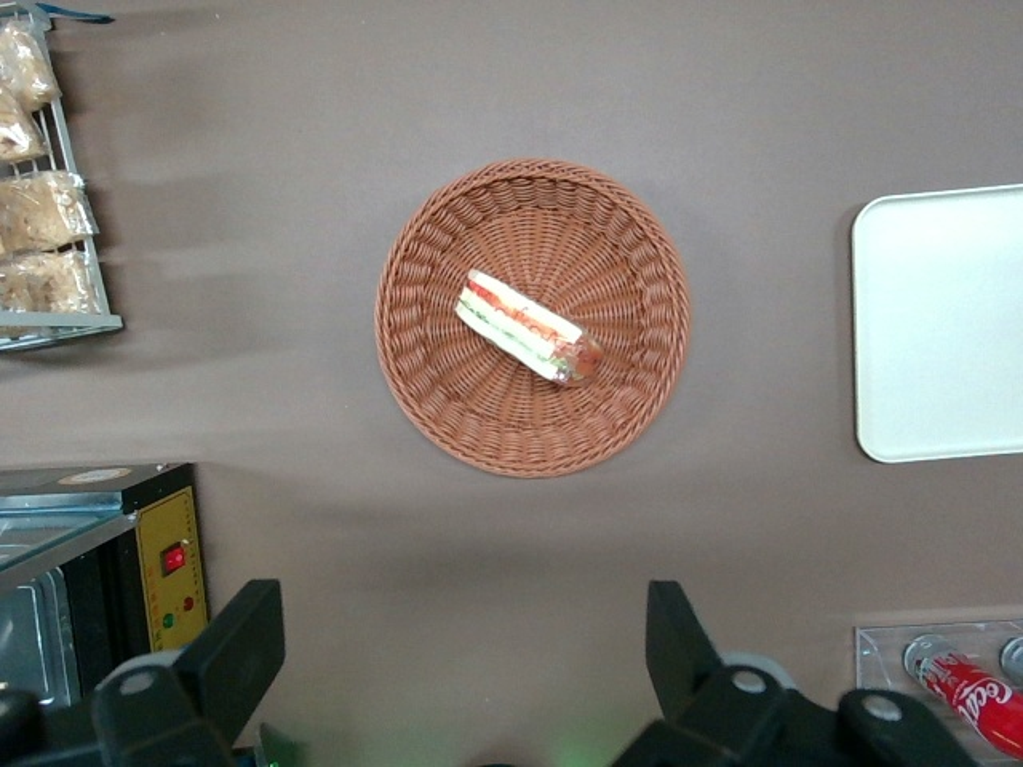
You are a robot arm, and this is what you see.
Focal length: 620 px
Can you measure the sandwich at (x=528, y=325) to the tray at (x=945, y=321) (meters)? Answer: Somewhere around 0.429 metres.
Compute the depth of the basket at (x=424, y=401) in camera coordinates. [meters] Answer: About 0.605 metres.
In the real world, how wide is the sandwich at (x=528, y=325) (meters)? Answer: Just about 0.049 metres.
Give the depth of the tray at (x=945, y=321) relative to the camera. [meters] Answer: The tray at (x=945, y=321) sits about 0.618 metres away.
